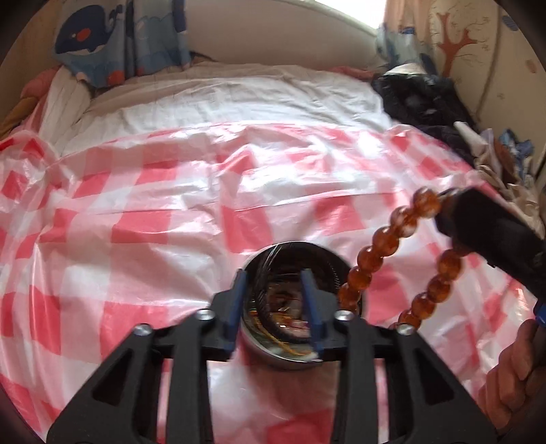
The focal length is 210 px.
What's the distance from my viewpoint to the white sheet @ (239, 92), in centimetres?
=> Roughly 50 centimetres.
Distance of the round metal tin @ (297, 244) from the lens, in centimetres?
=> 17 centimetres.
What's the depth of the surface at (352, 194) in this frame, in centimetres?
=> That's 26 centimetres.
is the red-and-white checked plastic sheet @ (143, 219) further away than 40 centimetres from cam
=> No.
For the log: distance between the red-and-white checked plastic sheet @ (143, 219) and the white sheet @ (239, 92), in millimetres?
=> approx 488 millimetres
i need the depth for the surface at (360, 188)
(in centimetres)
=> 27 centimetres from the camera.
